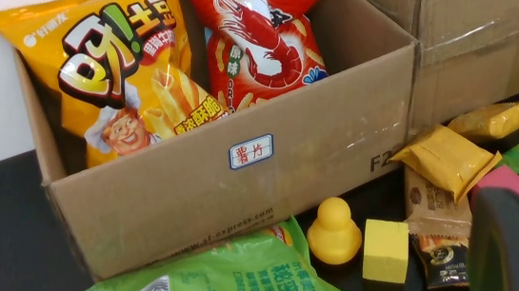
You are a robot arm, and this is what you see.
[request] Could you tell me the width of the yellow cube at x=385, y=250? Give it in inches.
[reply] 1.4
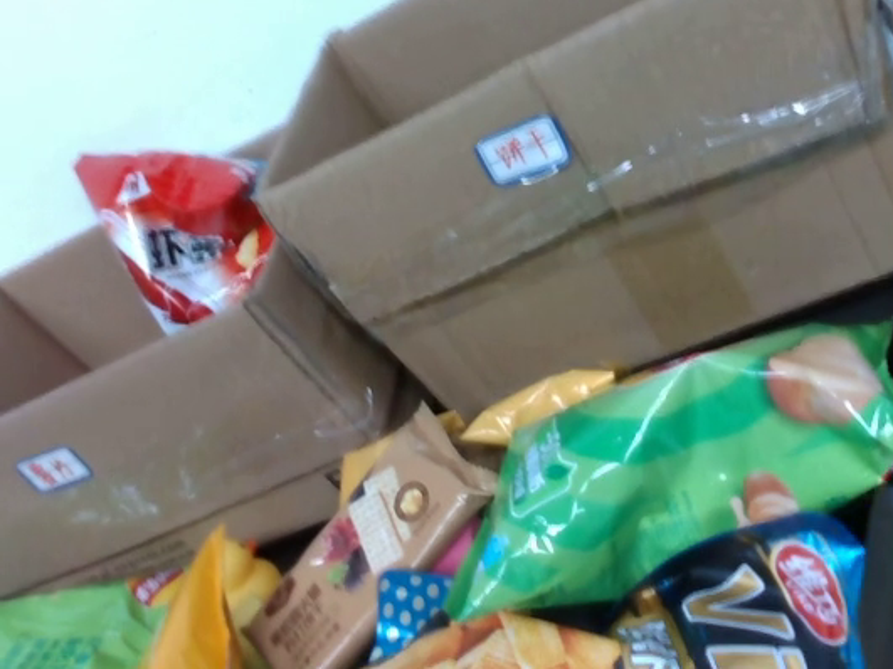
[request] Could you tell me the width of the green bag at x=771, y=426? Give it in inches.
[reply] 2.5
